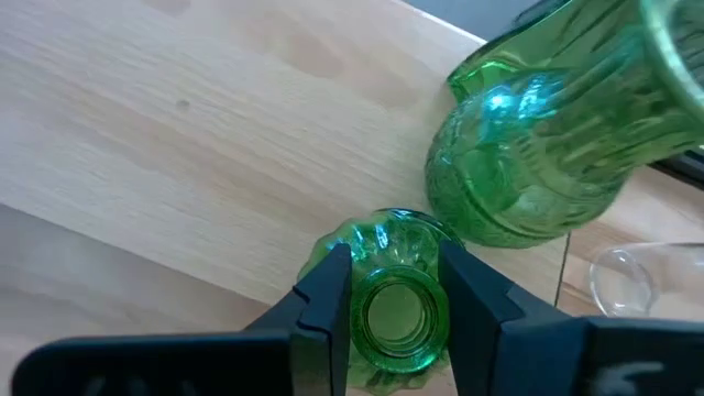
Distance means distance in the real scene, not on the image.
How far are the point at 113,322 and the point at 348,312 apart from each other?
185 millimetres

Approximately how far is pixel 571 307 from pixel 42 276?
328 mm

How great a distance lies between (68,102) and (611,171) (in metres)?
0.242

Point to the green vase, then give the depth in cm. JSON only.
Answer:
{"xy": [398, 308], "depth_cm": 8.9}

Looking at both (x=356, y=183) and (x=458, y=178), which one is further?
(x=356, y=183)

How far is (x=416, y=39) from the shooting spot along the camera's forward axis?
0.222m

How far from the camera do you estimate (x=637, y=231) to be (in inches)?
10.46

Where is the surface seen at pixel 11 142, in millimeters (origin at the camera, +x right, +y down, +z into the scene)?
(-168, -27, 171)

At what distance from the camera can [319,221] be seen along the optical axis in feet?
0.612

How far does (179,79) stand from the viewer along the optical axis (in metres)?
0.192

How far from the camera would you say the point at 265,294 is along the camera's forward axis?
0.573ft

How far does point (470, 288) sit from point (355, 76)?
164mm

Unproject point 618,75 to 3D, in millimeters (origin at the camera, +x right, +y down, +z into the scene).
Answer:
(71, -34, 97)

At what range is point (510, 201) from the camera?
5.52 inches

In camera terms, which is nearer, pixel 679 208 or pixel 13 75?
pixel 13 75

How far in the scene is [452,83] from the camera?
0.709 feet

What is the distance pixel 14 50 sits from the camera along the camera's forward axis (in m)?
0.181

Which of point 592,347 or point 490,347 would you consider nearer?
point 592,347
